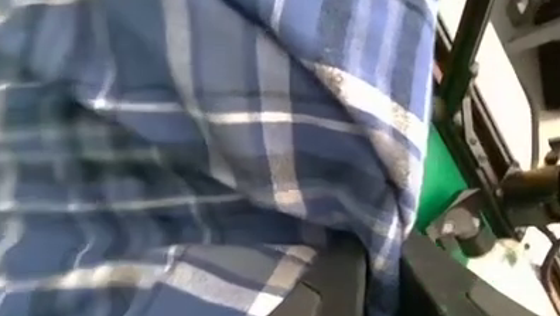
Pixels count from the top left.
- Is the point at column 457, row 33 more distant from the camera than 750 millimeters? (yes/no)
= no
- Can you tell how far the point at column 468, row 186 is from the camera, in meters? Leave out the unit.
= 0.465
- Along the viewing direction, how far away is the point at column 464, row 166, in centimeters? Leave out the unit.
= 46.0
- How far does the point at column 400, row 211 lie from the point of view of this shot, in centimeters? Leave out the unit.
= 9.0
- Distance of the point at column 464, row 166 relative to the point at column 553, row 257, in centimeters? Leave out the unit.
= 16.1
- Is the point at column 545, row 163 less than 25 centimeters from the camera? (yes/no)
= no
